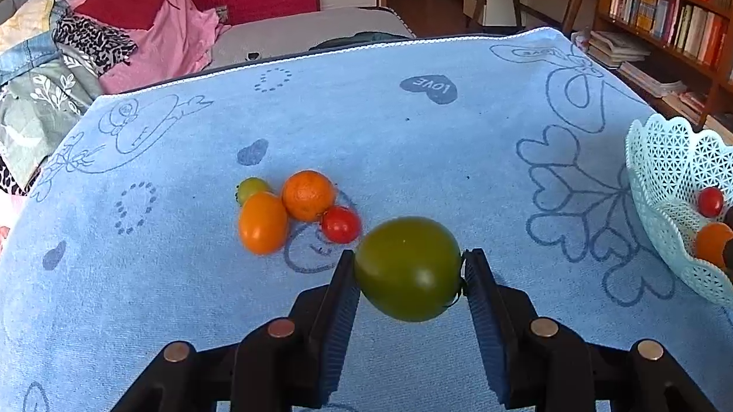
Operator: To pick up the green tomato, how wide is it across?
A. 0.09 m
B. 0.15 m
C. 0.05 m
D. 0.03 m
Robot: D
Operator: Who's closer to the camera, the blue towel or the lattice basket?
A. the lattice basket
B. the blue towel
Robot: B
